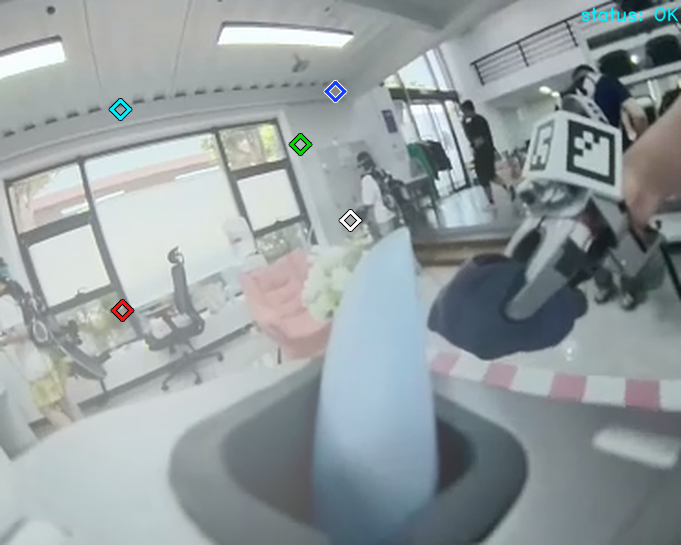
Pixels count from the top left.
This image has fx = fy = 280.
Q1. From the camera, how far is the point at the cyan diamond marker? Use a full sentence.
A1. The range from the camera to the point at the cyan diamond marker is 2.18 m.

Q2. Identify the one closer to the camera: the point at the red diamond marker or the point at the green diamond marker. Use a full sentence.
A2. Checking the point at the red diamond marker against the point at the green diamond marker, the one with less depth is the point at the red diamond marker.

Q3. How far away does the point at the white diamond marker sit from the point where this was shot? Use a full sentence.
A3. Judging by eye, the point at the white diamond marker is 3.77 m from the camera.

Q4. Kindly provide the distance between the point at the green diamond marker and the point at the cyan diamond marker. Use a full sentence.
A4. The 3D distance between the point at the green diamond marker and the point at the cyan diamond marker comes to 2.37 m.

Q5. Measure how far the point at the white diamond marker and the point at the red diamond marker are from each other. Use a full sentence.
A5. Going straight from the point at the white diamond marker to the point at the red diamond marker covers 3.05 m.

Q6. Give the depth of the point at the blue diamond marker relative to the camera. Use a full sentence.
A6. Relative to the camera, the point at the blue diamond marker sits at a depth of 3.89 m.

